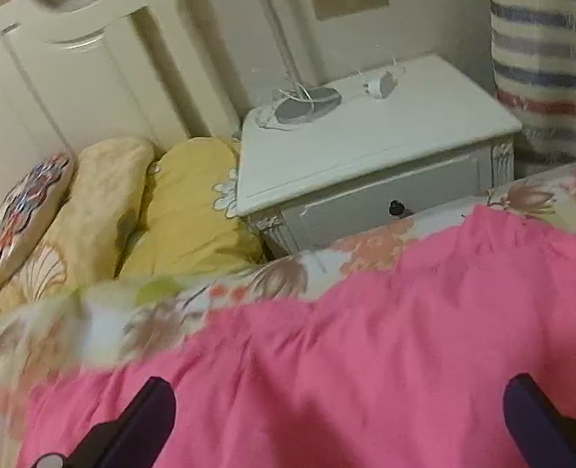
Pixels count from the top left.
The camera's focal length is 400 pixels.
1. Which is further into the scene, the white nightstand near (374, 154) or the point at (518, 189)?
The white nightstand near (374, 154).
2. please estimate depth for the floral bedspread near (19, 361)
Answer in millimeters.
Somewhere near 313 millimeters.
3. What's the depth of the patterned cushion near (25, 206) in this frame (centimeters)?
I'd say 72.1 centimeters.
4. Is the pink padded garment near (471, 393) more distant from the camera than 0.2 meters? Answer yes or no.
No.
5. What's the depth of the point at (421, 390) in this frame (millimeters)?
Somewhere near 133 millimeters.
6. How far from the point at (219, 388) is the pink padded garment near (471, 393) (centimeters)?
That's roughly 10.7 centimeters.
